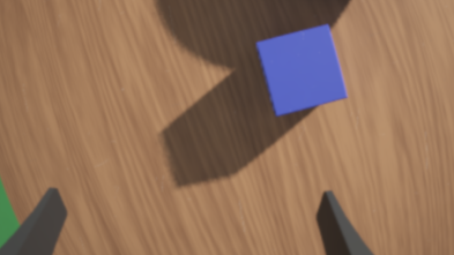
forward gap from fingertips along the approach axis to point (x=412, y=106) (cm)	10.4
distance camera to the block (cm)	17.3
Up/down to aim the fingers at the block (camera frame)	up
